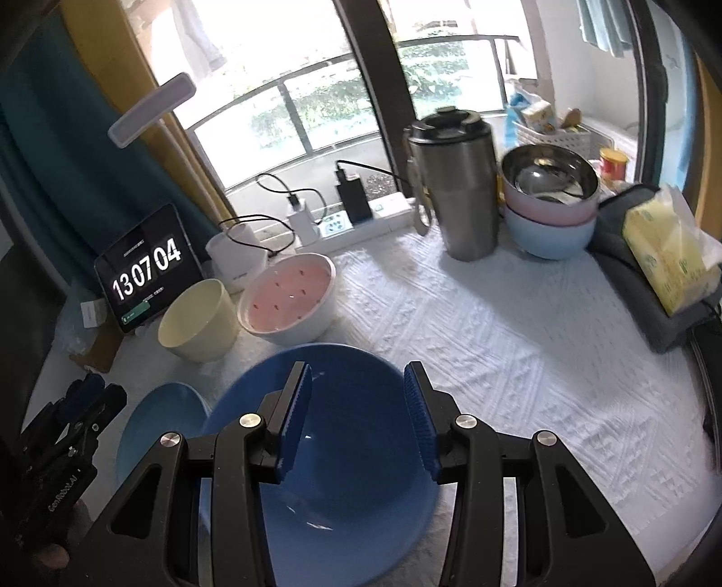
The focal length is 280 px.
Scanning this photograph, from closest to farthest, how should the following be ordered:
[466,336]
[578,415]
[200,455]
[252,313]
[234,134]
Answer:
[200,455] → [578,415] → [466,336] → [252,313] → [234,134]

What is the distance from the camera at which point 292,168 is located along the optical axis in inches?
69.98

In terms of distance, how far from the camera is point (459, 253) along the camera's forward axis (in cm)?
31.2

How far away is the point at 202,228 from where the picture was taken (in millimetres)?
448

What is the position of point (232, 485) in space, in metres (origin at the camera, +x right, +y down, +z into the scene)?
(-0.030, 0.045, 0.050)

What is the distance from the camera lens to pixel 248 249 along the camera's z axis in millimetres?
426

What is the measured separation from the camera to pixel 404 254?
358 millimetres

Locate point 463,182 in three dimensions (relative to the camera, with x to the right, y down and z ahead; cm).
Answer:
(10.3, -10.9, 24.0)

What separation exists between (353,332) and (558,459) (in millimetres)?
252

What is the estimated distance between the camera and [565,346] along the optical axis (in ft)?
0.646

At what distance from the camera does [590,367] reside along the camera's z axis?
0.566 feet

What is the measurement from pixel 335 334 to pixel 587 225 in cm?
29.4

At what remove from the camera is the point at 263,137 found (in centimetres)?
164.8

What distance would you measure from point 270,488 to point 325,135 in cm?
194.5

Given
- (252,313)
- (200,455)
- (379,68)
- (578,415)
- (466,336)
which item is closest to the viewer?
(200,455)

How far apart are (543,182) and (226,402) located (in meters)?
0.372

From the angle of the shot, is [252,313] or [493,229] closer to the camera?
[493,229]

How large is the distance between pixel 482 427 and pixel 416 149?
9.90 inches

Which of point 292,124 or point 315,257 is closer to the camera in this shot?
point 315,257

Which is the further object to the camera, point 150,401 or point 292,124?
point 292,124

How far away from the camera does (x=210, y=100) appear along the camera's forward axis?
137.9 centimetres

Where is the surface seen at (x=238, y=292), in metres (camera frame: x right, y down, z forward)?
(-0.192, -0.004, 0.422)

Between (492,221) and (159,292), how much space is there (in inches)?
21.87
